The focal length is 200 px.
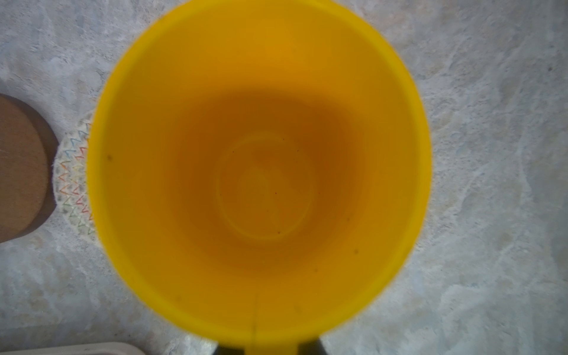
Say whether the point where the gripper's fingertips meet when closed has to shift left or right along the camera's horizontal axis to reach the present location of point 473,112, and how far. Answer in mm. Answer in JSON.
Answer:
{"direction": "right", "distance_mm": 157}

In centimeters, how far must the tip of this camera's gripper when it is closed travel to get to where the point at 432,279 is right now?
14.9

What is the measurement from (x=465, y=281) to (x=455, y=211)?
0.054 meters

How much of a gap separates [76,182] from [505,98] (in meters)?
0.329

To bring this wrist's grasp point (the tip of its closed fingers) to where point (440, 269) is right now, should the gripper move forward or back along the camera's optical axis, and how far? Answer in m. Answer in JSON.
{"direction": "forward", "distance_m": 0.063}

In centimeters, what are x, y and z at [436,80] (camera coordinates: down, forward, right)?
(-6.8, 15.0, 12.7)

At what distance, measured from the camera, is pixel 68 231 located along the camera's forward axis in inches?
6.29

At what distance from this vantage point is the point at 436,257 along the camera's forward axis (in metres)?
0.157

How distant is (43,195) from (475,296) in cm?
34.0

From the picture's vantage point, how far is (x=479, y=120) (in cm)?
15.1

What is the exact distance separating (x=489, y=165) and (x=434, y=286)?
0.098m

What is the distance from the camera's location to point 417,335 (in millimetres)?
161

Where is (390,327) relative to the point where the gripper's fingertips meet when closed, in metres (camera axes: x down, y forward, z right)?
(0.063, 0.066, 0.100)

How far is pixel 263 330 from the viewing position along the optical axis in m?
0.063

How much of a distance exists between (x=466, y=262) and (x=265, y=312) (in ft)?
0.592

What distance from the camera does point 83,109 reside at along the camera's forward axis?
15.4 cm

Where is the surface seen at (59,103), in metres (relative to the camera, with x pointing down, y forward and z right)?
(-0.054, 0.154, -0.162)

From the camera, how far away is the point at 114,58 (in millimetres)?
152

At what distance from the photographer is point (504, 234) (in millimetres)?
155

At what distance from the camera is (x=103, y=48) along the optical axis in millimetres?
152

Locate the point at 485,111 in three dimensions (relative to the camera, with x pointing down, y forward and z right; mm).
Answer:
(-47, 151, 165)

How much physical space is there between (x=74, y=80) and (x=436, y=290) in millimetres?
323
